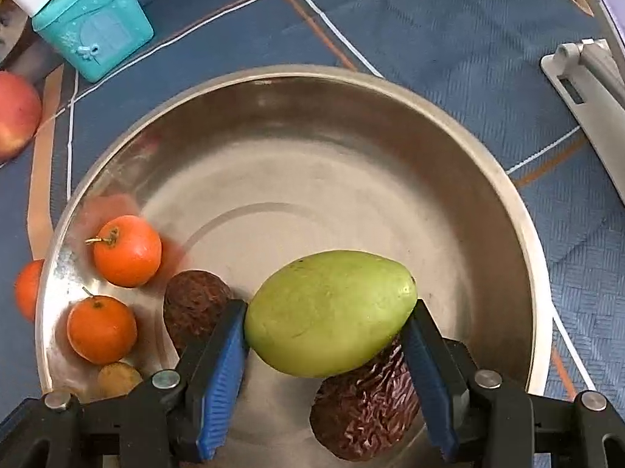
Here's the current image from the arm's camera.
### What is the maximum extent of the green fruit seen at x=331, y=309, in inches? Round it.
2 inches.

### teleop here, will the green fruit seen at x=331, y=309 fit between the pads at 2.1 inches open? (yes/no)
Yes.

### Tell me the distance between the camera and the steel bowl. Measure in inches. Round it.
7 inches.

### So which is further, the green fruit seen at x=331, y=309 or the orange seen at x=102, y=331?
The orange.

